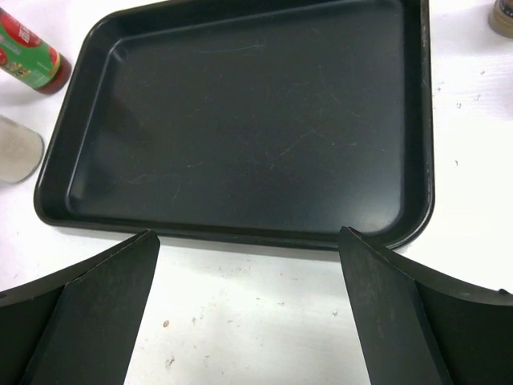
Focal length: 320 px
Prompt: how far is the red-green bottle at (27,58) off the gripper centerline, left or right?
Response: Left: 23.9 centimetres

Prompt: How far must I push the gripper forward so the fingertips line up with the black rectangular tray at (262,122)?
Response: 14.0 centimetres

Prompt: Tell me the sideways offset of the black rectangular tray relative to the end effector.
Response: Right: 1.0 centimetres

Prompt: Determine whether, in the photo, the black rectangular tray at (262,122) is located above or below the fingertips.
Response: Above

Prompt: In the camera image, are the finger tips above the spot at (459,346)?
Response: Yes

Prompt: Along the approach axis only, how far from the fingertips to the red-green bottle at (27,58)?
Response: 24.6 centimetres

